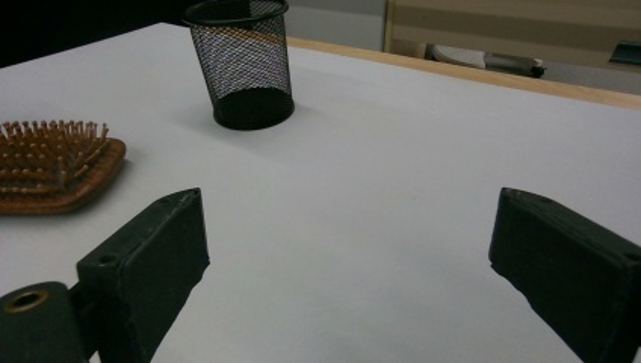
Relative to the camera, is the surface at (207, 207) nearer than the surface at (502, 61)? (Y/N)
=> Y
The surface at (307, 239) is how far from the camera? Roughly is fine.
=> 205 millimetres
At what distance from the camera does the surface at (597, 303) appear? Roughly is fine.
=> 65 millimetres
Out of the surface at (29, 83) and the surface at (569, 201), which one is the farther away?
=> the surface at (29, 83)
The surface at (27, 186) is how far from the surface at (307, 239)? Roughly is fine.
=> 197 millimetres
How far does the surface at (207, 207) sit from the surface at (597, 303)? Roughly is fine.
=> 213 millimetres
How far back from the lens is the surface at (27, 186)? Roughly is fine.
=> 224 millimetres
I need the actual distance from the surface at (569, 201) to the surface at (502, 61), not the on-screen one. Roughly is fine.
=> 1966 millimetres
